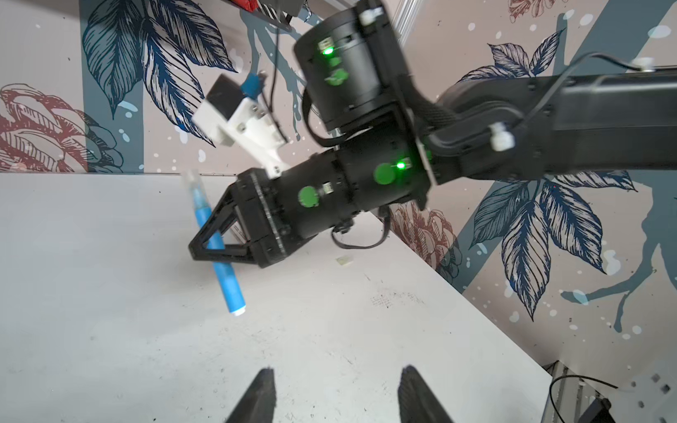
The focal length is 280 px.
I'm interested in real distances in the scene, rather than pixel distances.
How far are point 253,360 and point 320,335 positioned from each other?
0.337ft

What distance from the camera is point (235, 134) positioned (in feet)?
0.762

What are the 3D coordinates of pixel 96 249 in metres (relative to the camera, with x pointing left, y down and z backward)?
(0.325, 0.048, -0.370)

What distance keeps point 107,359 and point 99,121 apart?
406 mm

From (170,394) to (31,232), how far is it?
0.279 m

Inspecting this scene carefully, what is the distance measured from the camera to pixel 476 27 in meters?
0.645

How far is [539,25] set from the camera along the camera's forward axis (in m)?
0.563

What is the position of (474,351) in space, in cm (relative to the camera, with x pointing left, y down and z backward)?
(-24.9, 24.0, -50.7)

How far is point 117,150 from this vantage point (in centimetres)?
52.8

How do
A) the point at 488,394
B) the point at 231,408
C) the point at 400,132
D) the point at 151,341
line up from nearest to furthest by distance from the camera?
the point at 400,132, the point at 231,408, the point at 151,341, the point at 488,394

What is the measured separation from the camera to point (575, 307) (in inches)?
22.02

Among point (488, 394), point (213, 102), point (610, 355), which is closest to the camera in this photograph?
point (213, 102)

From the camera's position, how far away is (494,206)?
0.645 meters

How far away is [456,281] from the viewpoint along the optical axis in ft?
2.388

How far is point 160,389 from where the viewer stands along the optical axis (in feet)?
0.896

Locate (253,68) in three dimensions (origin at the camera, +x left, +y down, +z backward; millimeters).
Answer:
(188, -294, -621)

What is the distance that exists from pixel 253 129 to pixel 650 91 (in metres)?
0.262

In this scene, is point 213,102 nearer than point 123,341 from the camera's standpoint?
Yes

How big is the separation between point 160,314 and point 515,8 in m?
0.816

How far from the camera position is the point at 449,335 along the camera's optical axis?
0.516 m

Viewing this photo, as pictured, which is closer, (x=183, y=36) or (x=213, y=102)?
(x=213, y=102)

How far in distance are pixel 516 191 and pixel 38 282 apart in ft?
2.610

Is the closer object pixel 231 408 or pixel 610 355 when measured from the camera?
pixel 231 408
